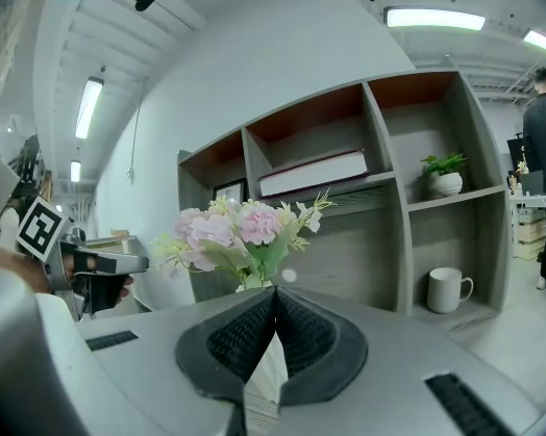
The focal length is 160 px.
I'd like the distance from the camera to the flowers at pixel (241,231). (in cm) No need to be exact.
It's 15 cm away.

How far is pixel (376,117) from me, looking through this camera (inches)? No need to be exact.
9 in, roughly.

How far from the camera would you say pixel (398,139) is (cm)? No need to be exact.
I'd say 32 cm.

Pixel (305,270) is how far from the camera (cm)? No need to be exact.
46 cm from the camera.

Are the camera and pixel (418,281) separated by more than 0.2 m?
Yes

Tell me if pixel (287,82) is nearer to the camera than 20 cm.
No

